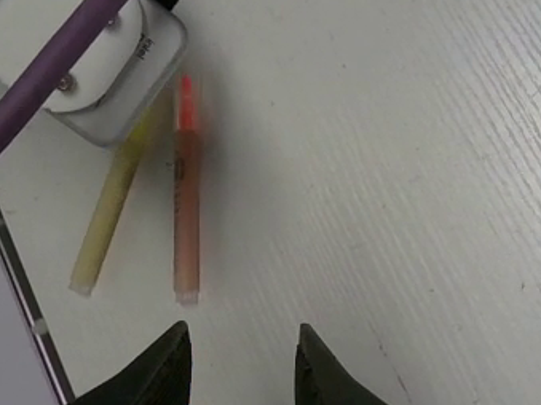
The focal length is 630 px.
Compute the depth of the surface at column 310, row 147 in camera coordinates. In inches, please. 11.2
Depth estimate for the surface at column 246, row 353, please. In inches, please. 11.2
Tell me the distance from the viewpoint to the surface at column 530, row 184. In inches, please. 9.9
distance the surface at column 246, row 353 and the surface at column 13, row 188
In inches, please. 6.3
